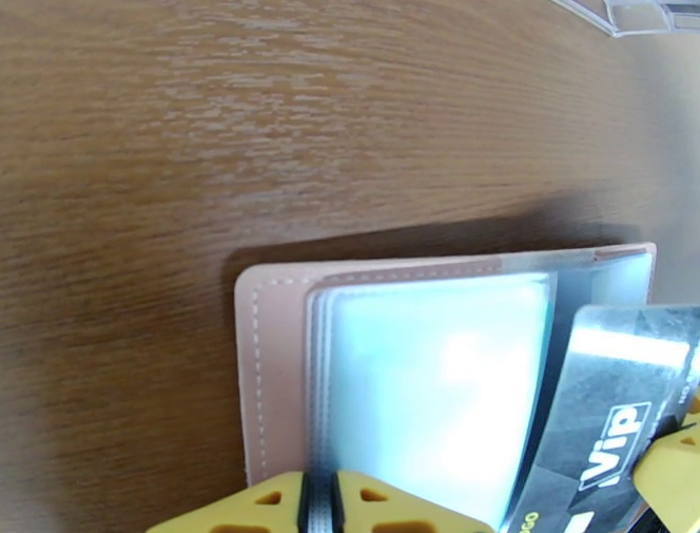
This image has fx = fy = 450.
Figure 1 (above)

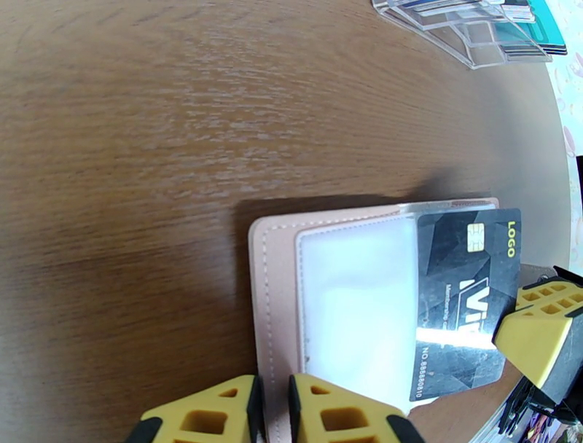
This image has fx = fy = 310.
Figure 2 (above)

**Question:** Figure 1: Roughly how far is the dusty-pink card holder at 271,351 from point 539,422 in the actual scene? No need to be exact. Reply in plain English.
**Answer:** A straight line from the dusty-pink card holder at 271,351 to point 539,422 would be 3 inches long.

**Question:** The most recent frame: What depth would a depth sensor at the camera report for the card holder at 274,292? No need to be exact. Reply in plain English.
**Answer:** Along the camera's viewing axis, the card holder at 274,292 is 3 inches out.

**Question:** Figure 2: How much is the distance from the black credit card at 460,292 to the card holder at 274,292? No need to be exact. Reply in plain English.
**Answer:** A straight line from the black credit card at 460,292 to the card holder at 274,292 would be 3 inches long.

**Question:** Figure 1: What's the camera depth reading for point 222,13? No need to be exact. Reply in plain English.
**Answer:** The estimated depth of point 222,13 from the camera is 3 inches.

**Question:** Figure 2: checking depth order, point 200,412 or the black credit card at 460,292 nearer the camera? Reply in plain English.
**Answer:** Looking at point 200,412 and the black credit card at 460,292, what sits nearer the lens is point 200,412.

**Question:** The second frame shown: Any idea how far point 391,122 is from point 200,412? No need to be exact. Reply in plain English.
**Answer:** Point 391,122 and point 200,412 are 5 inches apart.

